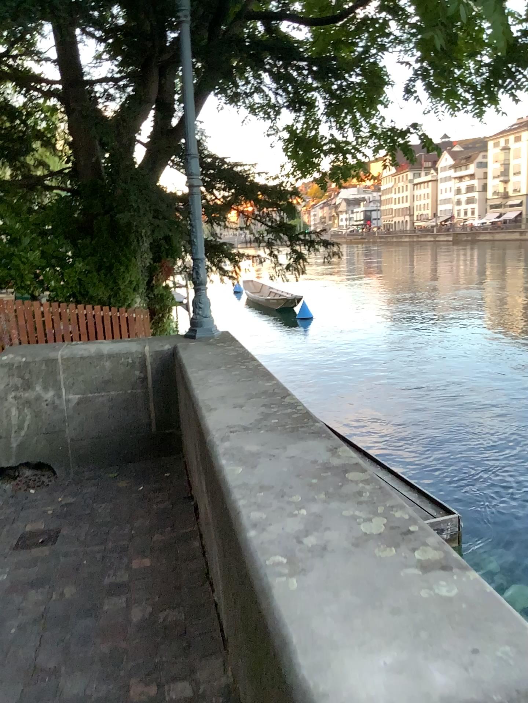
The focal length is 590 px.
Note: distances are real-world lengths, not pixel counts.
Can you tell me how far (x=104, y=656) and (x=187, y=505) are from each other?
117 cm

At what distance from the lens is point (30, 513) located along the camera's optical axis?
328 cm

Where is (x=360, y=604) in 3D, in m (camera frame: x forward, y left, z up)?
(1.08, -0.18, -0.48)

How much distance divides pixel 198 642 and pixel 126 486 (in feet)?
5.32

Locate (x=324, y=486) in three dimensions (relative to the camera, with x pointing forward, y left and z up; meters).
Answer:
(1.60, -0.17, -0.39)

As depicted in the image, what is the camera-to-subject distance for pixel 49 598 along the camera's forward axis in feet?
7.87

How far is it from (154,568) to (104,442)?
1.50 metres

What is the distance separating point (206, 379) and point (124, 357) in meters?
1.19

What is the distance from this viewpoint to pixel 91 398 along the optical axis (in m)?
3.87

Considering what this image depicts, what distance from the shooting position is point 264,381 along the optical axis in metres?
2.81

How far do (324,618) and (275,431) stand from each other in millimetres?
1059

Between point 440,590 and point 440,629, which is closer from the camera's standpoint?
point 440,629

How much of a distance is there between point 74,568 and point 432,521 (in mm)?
1868

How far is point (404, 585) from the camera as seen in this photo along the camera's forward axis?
3.72 feet

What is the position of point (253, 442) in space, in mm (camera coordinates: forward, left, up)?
(1991, 33, -335)

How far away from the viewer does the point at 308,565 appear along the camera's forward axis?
1.22 metres

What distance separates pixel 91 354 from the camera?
384cm

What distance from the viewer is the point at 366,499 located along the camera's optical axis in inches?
59.1

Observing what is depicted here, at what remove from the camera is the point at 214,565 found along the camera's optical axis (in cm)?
178
